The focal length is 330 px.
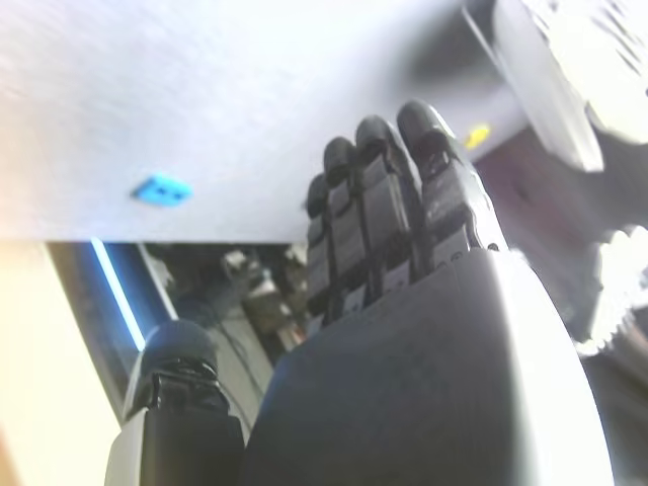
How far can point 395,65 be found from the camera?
315mm

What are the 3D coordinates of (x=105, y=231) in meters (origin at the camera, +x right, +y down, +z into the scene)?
(-0.224, -0.026, 0.309)

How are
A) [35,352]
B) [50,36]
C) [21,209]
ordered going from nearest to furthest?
[50,36], [21,209], [35,352]

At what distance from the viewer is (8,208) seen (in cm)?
22.6

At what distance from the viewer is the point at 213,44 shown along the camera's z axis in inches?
7.87

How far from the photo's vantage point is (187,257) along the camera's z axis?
58.55 inches

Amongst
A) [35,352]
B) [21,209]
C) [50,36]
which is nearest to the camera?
[50,36]

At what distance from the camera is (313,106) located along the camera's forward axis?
30.7cm

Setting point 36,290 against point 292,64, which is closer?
point 292,64

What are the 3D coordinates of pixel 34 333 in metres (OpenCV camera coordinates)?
(-0.405, 0.098, 0.424)

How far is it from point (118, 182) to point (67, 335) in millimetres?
316

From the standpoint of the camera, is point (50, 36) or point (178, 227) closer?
point (50, 36)

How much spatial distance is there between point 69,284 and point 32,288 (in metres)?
0.04

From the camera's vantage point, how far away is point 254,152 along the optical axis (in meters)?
0.32

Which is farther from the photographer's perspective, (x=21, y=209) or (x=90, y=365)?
(x=90, y=365)

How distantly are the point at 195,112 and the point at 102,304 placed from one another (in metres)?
0.40

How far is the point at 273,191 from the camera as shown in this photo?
16.42 inches

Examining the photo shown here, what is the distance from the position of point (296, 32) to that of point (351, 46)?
0.06 meters

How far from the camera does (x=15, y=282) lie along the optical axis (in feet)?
1.43

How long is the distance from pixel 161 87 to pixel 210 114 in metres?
0.04

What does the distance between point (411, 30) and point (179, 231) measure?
0.31 metres

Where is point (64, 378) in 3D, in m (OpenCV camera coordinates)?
(-0.364, 0.154, 0.422)

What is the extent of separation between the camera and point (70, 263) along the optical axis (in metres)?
0.49
